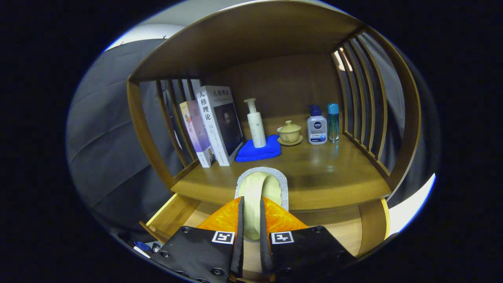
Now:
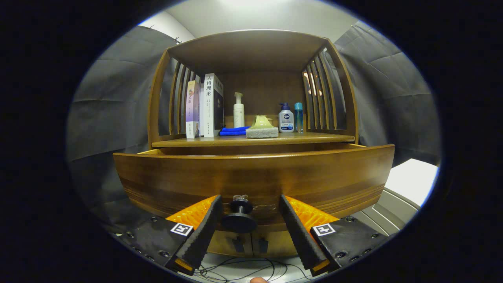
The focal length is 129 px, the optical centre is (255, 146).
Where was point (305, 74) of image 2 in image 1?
[337, 57]
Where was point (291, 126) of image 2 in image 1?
[324, 137]
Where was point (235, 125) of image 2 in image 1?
[254, 140]
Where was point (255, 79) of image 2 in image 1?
[269, 69]
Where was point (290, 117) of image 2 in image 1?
[322, 126]
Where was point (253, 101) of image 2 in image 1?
[272, 101]
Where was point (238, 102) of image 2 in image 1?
[252, 111]
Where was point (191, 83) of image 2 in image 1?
[183, 107]
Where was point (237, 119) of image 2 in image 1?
[255, 134]
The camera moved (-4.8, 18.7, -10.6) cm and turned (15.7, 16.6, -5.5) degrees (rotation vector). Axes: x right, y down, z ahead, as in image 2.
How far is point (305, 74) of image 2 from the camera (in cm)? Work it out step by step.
Match in image 1: (337, 57)
Lens distortion: too large to triangulate
Depth by eye ≈ 50.8 cm
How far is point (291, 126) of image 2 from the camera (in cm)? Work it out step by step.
Match in image 1: (324, 137)
Lens distortion: too large to triangulate
Depth by eye ≈ 51.0 cm
